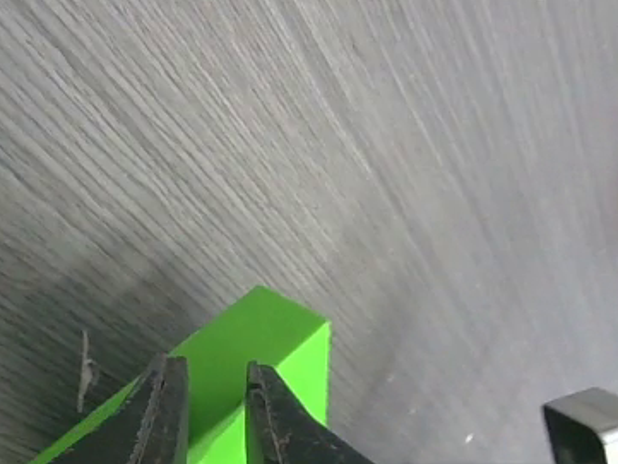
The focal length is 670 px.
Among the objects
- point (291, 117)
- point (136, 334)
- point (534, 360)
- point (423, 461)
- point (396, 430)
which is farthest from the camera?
point (534, 360)

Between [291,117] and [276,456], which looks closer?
[276,456]

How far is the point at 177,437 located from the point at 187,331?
10.2 centimetres

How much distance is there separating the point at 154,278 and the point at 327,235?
0.253 ft

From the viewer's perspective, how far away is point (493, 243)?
34.7 centimetres

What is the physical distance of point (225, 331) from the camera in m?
0.150

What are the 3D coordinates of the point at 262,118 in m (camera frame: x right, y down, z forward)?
(-0.015, -0.034, 0.210)

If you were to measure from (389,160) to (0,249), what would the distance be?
15.7 centimetres

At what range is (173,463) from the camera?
0.094 m

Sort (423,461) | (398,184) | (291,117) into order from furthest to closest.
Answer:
1. (423,461)
2. (398,184)
3. (291,117)

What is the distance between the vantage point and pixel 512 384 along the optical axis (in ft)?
1.312

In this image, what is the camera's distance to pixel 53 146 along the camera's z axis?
0.516 ft

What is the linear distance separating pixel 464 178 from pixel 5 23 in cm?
21.7

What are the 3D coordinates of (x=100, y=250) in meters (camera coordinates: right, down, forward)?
(-0.054, 0.005, 0.171)

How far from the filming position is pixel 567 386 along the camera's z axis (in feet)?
1.556

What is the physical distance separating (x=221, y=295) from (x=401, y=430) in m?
0.142

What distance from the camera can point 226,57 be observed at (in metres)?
0.195

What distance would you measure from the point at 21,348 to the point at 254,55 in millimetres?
107

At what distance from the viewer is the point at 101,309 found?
0.570ft

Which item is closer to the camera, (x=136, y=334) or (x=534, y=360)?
(x=136, y=334)

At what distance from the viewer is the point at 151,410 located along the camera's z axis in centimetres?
10.8

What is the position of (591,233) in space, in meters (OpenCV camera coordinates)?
(0.178, 0.002, 0.451)

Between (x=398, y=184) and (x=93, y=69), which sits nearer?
(x=93, y=69)
